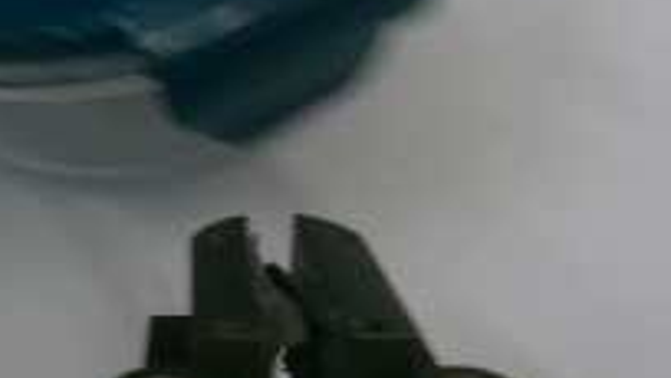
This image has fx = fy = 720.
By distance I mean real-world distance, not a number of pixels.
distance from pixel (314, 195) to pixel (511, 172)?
I'd say 4.6 cm.
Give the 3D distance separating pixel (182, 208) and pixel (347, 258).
They're about 7.8 cm apart.
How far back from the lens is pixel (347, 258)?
Estimated at 9.5 cm.
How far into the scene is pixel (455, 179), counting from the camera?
17.3 cm.
